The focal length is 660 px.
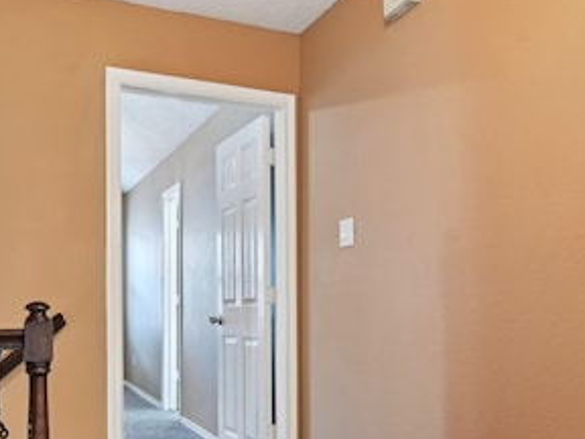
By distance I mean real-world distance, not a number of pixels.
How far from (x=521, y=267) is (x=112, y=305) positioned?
6.10 ft

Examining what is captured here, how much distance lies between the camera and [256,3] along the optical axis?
3224 millimetres

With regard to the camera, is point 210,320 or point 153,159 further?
point 153,159

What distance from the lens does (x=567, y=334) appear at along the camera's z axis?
69.5 inches

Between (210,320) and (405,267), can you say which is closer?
(405,267)

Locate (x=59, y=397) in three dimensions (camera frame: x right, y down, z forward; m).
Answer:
(-1.04, 0.80, 2.89)

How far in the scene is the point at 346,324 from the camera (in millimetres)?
2922

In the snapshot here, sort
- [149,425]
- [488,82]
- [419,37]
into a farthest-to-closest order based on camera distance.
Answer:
[149,425] > [419,37] > [488,82]

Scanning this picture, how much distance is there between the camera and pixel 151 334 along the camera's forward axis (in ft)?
23.0

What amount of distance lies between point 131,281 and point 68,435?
17.3 feet

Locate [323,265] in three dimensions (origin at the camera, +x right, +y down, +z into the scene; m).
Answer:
(0.15, 0.23, 3.14)

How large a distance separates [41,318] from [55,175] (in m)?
1.26

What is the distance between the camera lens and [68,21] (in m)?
3.12

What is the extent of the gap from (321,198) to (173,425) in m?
3.09

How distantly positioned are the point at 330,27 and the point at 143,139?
3.27m

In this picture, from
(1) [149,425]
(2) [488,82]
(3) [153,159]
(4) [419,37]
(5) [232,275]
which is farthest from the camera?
(3) [153,159]

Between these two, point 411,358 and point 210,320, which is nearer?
point 411,358

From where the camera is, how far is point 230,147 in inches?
162

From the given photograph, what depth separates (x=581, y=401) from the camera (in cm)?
170

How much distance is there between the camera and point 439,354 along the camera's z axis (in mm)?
2277

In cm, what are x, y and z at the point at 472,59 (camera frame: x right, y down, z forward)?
(59, -51, 222)

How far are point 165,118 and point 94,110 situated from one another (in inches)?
92.0

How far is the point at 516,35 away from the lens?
203 cm
